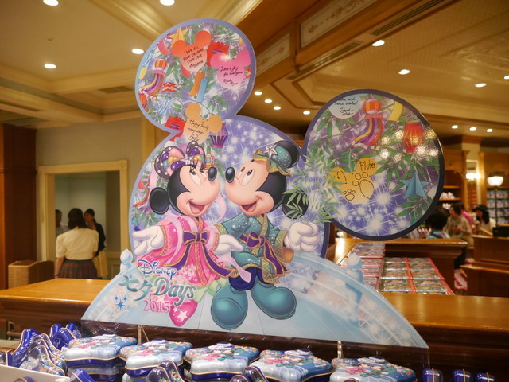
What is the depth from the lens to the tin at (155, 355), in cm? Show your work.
Edges: (124, 363), (192, 347)
Physical span across the line of sight ≈ 17.0 cm
Span in pixels = √((192 - 124)² + (363 - 347)²) = 70 px
Focal length ≈ 410 px
Distance from the camera = focal length · physical span / span in pixels = 410 · 17.0 / 70 = 99.6 cm
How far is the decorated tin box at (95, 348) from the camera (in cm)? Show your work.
Edges: (67, 347), (136, 343)
Physical span across the line of sight ≈ 18.0 cm
Span in pixels = √((136 - 67)² + (347 - 343)²) = 69 px
Distance from the camera = focal length · physical span / span in pixels = 410 · 18.0 / 69 = 107.0 cm
